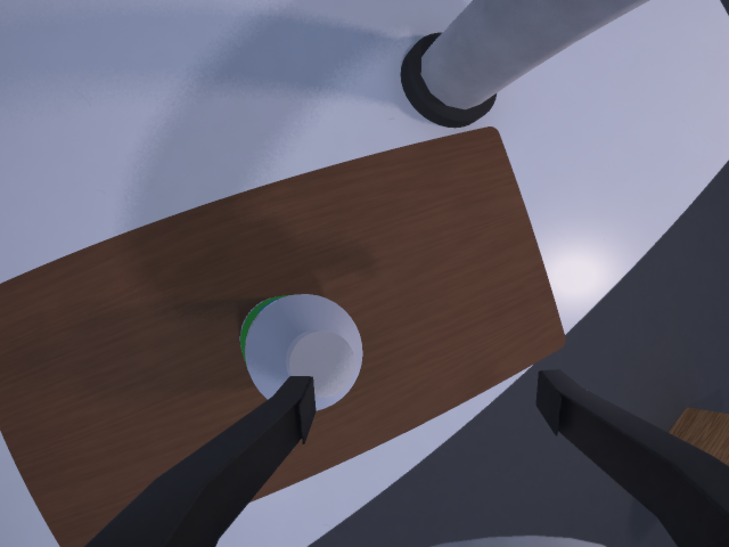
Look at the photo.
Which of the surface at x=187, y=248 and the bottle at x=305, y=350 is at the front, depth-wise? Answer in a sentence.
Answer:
The bottle at x=305, y=350 sits closer.
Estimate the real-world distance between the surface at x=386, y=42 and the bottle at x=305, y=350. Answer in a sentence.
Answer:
It's about 30.6 cm.
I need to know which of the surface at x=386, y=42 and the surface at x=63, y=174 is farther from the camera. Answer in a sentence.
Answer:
That would be the surface at x=386, y=42.
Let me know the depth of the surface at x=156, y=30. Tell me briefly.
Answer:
Estimated at 32.8 cm.
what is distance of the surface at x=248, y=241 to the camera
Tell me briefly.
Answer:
Maybe 34.4 cm.
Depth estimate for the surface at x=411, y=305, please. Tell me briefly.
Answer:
Maybe 37.9 cm.
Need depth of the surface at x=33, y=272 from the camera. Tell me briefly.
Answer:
29.3 cm or so.
